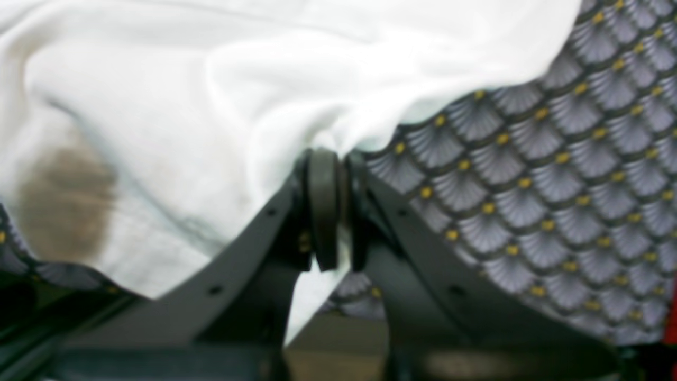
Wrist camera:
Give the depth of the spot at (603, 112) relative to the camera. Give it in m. 0.169 metres.
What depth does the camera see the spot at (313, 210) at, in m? 0.092 metres.
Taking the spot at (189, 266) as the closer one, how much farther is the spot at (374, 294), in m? 0.029 metres.
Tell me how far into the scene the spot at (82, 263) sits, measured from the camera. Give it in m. 0.132 metres.
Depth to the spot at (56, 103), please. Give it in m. 0.122 metres.
